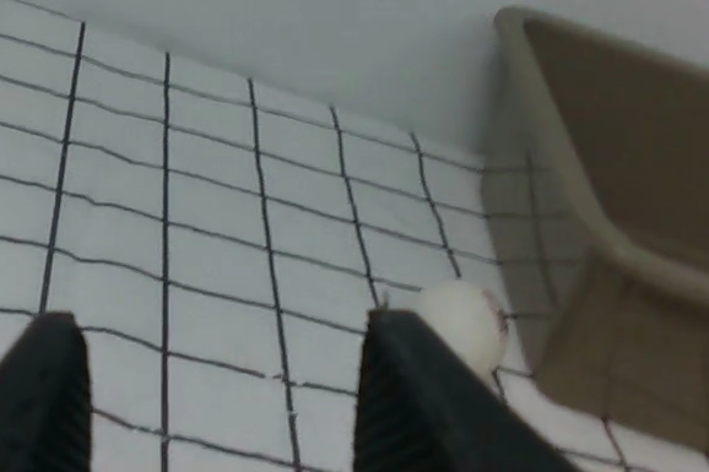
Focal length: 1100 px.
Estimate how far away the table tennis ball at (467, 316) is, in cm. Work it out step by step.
Physical size ≈ 3.6 cm
Opposite edges: (437, 286), (504, 353)
Apparent size = √((504 − 437)² + (353 − 286)²) = 95 px
Distance from the camera = focal length × physical size ÷ apparent size = 1100 × 3.6 ÷ 95 = 41.7 cm
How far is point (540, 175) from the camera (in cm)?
49.1
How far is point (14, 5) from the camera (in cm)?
58.6
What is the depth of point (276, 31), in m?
0.604
